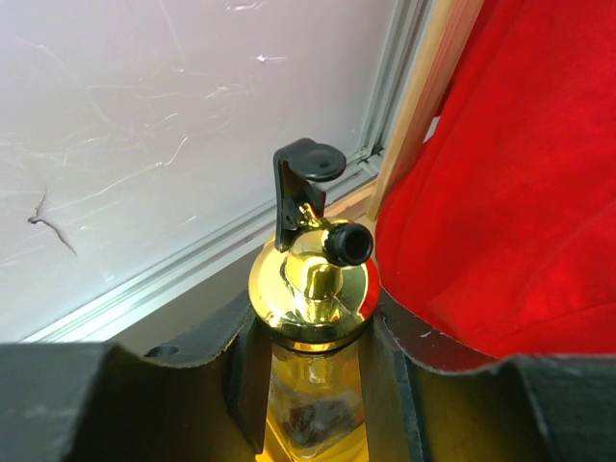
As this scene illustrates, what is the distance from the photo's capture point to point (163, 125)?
36.6 cm

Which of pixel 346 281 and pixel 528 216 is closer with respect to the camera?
pixel 346 281

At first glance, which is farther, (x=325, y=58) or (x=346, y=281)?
(x=325, y=58)

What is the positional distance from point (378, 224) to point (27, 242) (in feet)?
1.198

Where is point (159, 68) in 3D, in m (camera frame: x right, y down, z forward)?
(-0.133, -0.141, 0.322)

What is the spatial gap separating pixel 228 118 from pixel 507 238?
1.022ft

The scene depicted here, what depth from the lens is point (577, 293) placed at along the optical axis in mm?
146

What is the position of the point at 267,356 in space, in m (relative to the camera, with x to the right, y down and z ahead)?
(-0.014, 0.039, 0.116)

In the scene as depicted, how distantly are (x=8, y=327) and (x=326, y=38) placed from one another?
0.485 meters

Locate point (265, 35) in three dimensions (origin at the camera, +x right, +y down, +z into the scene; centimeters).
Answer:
(-4.7, -19.4, 36.8)

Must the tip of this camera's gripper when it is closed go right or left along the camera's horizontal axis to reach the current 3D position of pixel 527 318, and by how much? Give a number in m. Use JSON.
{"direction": "right", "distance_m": 0.092}

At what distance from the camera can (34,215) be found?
0.344 metres

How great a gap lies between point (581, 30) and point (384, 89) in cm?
36.5

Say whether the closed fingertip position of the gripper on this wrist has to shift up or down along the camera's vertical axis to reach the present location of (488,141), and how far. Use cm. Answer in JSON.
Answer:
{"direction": "up", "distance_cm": 8.4}

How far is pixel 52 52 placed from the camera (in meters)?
0.263

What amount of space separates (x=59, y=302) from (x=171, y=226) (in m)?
0.155

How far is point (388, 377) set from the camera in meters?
0.077

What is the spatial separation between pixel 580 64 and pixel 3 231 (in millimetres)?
453

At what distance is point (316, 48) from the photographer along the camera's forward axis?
425 millimetres

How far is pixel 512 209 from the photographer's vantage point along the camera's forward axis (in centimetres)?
22.3

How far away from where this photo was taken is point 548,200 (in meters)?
0.195

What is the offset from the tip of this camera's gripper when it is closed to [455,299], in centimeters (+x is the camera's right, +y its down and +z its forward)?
(8.5, 2.2, 7.7)

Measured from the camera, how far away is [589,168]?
0.572ft

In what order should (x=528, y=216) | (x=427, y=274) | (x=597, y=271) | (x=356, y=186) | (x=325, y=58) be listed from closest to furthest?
1. (x=597, y=271)
2. (x=528, y=216)
3. (x=427, y=274)
4. (x=325, y=58)
5. (x=356, y=186)

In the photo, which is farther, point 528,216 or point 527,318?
point 528,216

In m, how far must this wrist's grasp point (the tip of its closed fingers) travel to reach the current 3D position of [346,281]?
0.044

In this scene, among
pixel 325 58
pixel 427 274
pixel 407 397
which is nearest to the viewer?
pixel 407 397
